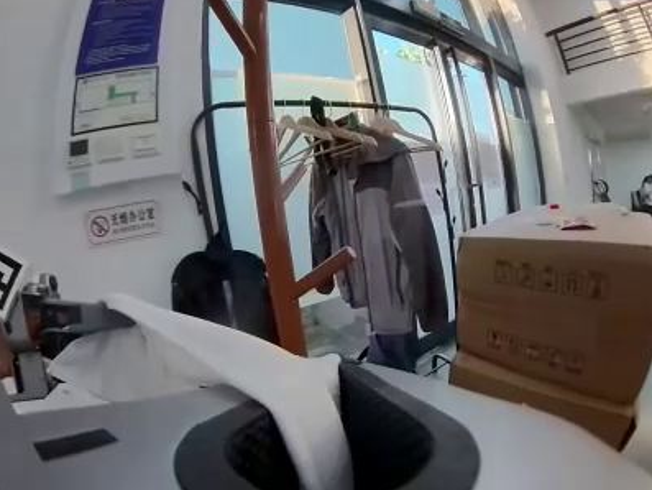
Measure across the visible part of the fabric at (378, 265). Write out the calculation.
Actual size ≈ 70.5 cm
Opposite edges: (348, 156), (398, 334)
Size in the image = √((398 - 348)² + (334 - 156)²) = 185 px
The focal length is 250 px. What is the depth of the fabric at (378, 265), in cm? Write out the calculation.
Depth = focal length · actual size / size in the image = 250 · 70.5 / 185 = 95.3 cm
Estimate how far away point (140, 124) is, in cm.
61.1
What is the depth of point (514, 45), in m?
2.482
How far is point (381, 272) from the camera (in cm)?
92.4
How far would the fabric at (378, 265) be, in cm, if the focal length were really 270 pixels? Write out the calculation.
Depth = focal length · actual size / size in the image = 270 · 70.5 / 185 = 102.9 cm
